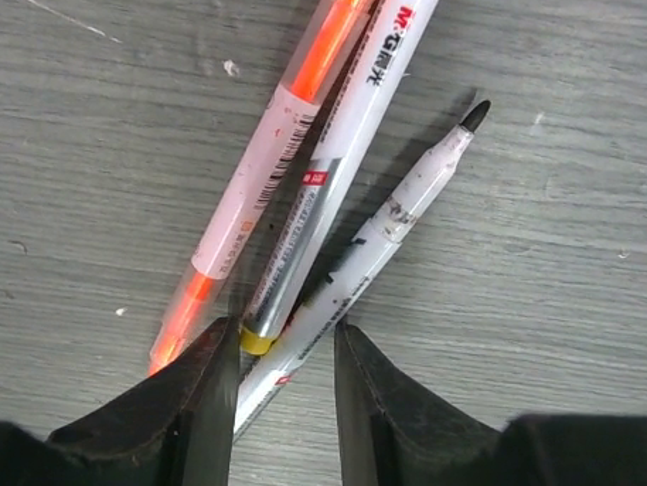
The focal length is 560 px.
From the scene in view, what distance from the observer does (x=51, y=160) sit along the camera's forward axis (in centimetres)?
12.7

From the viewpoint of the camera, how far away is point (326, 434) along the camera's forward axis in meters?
0.174

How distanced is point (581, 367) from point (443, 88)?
94mm

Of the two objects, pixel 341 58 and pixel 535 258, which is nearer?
pixel 341 58

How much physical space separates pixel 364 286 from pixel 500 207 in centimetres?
3.8

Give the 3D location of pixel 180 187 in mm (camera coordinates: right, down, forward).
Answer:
(-34, -13, 131)

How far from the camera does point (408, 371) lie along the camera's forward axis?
0.530 ft

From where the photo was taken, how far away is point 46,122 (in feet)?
0.402

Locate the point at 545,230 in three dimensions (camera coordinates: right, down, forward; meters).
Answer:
(0.055, -0.003, 0.140)

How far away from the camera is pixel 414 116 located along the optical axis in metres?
0.125

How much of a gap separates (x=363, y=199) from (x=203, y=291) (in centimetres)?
4.5

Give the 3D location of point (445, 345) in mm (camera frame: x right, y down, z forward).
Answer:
(34, 29, 157)

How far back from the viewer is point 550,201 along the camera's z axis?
13.6 centimetres

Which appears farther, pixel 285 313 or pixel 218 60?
pixel 285 313

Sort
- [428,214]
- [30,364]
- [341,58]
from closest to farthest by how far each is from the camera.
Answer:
[341,58], [428,214], [30,364]

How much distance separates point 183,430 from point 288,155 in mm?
64

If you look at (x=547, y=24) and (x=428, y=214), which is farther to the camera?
(x=428, y=214)

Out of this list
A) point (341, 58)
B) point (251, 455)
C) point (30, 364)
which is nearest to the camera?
point (341, 58)

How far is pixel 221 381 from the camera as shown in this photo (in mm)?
109

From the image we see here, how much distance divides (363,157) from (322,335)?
4.7 cm

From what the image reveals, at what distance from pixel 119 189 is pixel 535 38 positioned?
0.321ft

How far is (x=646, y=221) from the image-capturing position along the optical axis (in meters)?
0.139

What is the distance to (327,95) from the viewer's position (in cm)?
12.0
